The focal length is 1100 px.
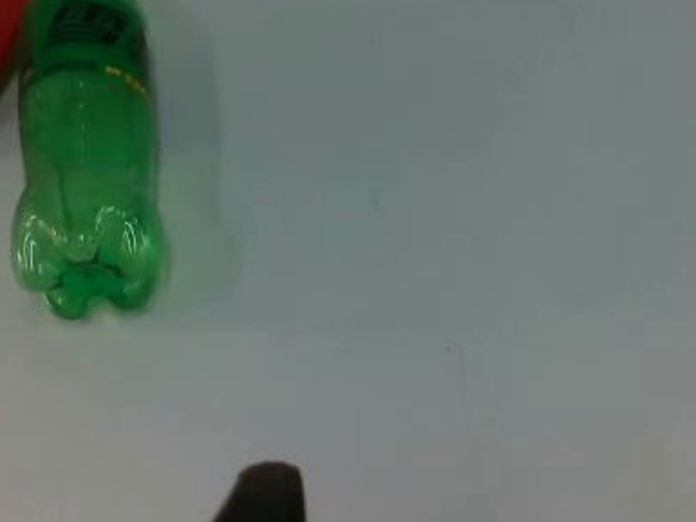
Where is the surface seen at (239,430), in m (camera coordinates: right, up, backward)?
(-0.043, -0.068, -0.441)

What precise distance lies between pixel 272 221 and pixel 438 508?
15.9 centimetres

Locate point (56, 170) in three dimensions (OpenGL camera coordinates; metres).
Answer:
(-0.122, 0.038, -0.464)

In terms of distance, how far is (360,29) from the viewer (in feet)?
1.94

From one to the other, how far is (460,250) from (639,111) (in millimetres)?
129

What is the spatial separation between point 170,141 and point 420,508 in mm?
226

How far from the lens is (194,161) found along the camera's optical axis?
533 millimetres

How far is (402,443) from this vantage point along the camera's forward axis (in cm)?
43.6

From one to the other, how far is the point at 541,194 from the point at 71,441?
0.780 feet

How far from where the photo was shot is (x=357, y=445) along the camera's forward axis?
43.6 centimetres

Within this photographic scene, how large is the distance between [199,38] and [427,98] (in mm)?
129

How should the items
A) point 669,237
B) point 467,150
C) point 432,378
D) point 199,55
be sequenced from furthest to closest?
point 199,55 → point 467,150 → point 669,237 → point 432,378

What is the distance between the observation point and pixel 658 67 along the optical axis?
1.867 ft

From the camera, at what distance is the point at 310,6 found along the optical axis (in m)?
0.60

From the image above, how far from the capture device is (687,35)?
585mm

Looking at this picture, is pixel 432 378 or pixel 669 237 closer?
pixel 432 378

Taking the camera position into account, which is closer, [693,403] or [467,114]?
[693,403]

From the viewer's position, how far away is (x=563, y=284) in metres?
0.48

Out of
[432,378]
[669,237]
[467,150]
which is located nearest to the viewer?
[432,378]

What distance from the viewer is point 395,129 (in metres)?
0.55

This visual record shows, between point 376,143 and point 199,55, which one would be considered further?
point 199,55

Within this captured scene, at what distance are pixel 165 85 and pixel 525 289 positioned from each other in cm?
21.8

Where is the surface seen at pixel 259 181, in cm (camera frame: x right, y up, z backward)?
(-4.2, 3.8, -52.4)
